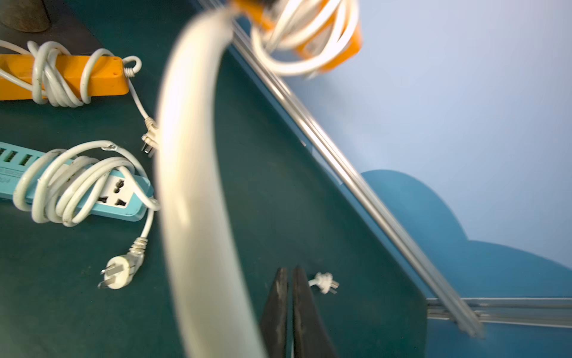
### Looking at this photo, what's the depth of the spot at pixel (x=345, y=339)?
15.3 in.

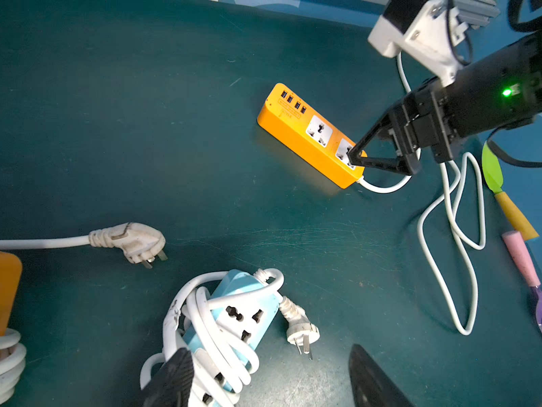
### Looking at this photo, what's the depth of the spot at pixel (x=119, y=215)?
8.5 in.

